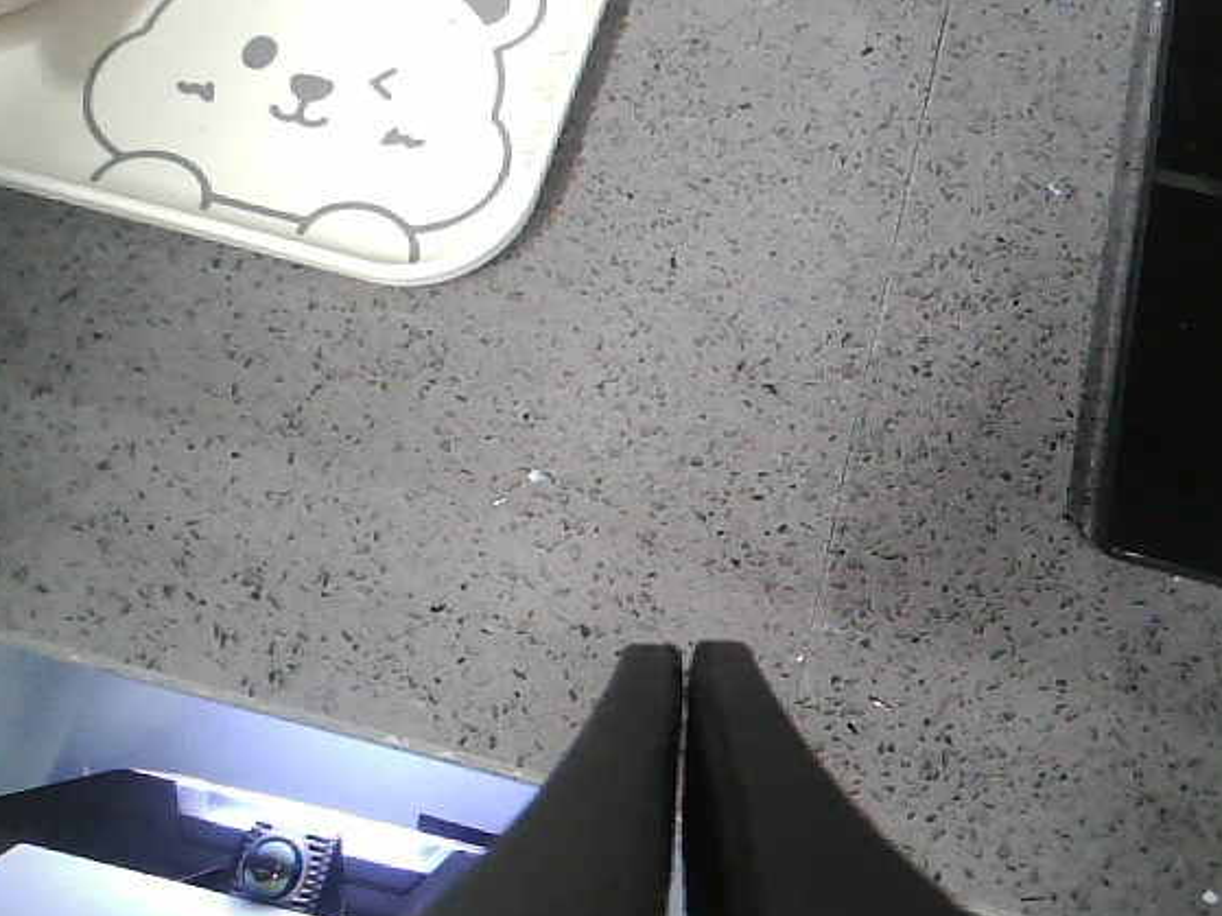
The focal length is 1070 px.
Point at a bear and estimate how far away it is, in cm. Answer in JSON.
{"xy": [322, 99], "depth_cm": 27.9}
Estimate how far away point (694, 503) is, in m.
0.241
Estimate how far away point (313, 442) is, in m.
0.245
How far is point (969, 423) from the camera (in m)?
0.250
